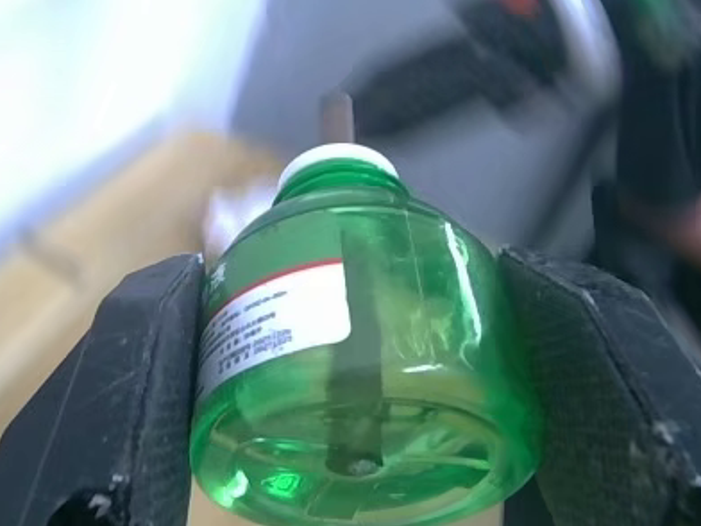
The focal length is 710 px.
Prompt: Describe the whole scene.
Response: Two dark gripper fingers hold a green translucent bottle with a white collar, a partly white label and a wick running down inside it. Behind it, the background is blurred, with a tan surface on the left, a grey area in the middle and dark shapes on the right. The upper left corner is very bright.

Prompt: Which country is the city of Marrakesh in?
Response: Marrakesh is in Morocco.

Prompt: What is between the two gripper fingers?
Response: It is a small green see-through bottle with a wick sticking out of its top.

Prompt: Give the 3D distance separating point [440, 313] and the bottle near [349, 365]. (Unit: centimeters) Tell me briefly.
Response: About 1.3 centimetres.

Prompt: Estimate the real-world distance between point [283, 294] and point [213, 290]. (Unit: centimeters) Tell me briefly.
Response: Just about 1.4 centimetres.

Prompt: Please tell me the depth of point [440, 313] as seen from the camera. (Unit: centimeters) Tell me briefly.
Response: The camera is 7.9 centimetres from point [440, 313].

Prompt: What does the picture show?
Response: A gripper with dark fingers is holding a green translucent bottle in front of a blurry background.

